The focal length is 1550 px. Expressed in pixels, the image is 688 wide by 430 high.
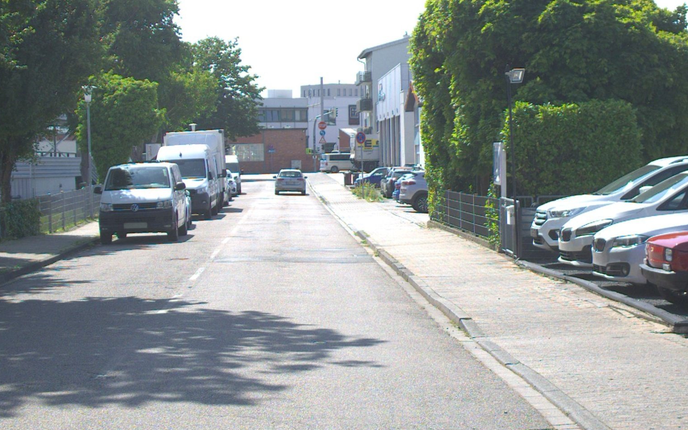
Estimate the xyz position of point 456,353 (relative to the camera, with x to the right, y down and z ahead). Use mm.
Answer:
(1048, 1279, 14396)

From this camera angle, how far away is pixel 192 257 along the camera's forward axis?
30429 mm

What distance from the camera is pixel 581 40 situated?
30000 millimetres

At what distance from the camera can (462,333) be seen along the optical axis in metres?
16.6

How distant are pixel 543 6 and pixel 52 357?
62.2 feet

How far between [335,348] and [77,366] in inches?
103

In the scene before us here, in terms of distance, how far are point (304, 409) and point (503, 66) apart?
22.4 metres

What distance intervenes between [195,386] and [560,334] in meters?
5.34

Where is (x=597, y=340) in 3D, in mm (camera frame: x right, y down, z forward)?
(2498, 1228, 15272)

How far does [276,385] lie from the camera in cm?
1195

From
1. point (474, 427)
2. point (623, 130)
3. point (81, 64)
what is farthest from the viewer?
point (81, 64)

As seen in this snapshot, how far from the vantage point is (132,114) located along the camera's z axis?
6338cm

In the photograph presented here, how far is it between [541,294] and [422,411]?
965cm

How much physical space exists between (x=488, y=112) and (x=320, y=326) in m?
16.5

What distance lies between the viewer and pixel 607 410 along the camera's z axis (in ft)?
34.8

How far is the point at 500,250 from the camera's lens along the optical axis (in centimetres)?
2925

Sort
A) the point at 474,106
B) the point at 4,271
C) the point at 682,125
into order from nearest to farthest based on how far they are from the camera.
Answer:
the point at 4,271 → the point at 682,125 → the point at 474,106

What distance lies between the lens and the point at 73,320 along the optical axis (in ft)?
57.6

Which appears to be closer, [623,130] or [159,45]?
[623,130]

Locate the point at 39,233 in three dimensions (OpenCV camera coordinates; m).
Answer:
(-7.72, 0.47, 39.10)

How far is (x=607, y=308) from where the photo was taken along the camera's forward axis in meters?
17.8

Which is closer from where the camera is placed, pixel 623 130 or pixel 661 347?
pixel 661 347

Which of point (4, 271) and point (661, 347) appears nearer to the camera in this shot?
point (661, 347)
